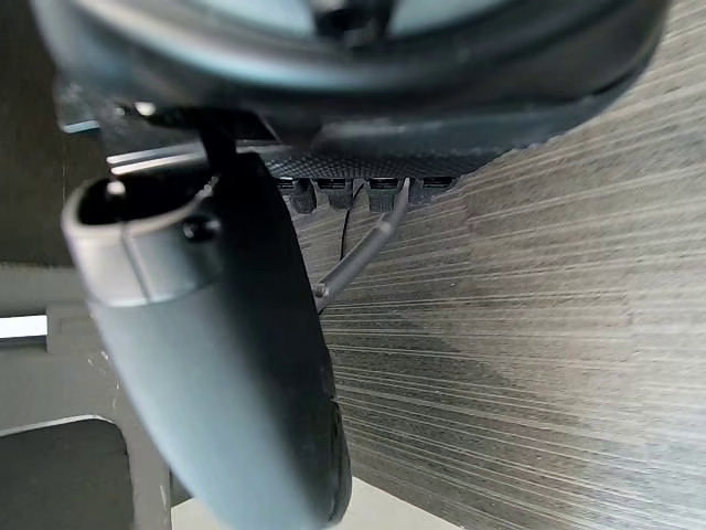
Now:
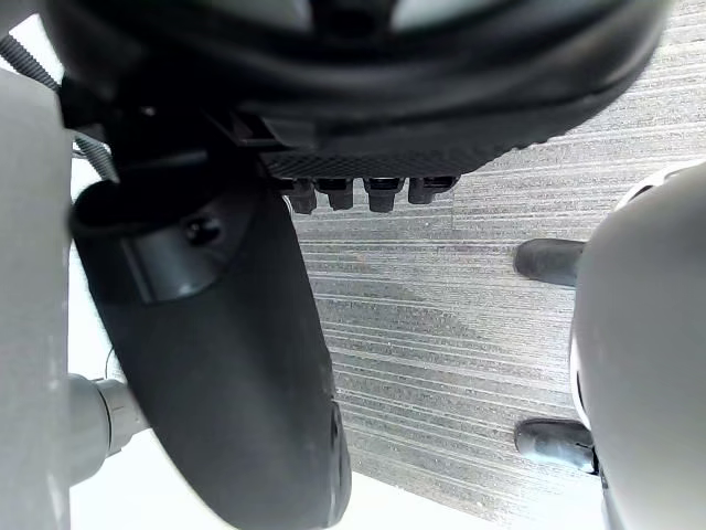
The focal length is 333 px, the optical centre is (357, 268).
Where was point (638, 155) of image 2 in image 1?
[635, 202]
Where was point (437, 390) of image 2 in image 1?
[484, 436]
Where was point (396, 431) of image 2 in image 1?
[455, 474]
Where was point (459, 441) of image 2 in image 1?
[512, 486]
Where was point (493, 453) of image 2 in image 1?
[545, 499]
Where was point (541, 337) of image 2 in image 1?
[572, 384]
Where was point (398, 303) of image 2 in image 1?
[437, 354]
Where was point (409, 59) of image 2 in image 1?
on the gripper
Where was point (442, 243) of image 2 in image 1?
[467, 299]
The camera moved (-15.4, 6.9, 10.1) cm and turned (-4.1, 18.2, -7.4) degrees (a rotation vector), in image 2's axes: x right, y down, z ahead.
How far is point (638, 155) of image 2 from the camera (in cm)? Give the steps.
Match in image 1: (635, 202)
Lens distortion: small
With the camera's turn undone = (635, 202) rotated by (4.1, -18.2, 7.4) degrees = (498, 215)
Parallax in x = 498 − 638 = -140 px
Pixels from centre = 498 − 357 = 141 px
Depth = (focal length × move right − pixels from centre × move ahead) / parallax = (333 × (-15.4) − 141 × 10.1) / (-140) = (-5128.2 − 1424.1) / (-140) = -6552.3 / (-140) = 46.8 cm
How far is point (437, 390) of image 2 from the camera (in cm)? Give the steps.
Match in image 1: (484, 436)
Lens distortion: small
With the camera's turn undone = (484, 436) rotated by (4.1, -18.2, 7.4) degrees = (352, 406)
Parallax in x = 352 − 437 = -85 px
Pixels from centre = 352 − 357 = -5 px
Depth = (focal length × move right − pixels from centre × move ahead) / parallax = (333 × (-15.4) − (-5) × 10.1) / (-85) = (-5128.2 − (-50.5)) / (-85) = -5077.7 / (-85) = 59.7 cm
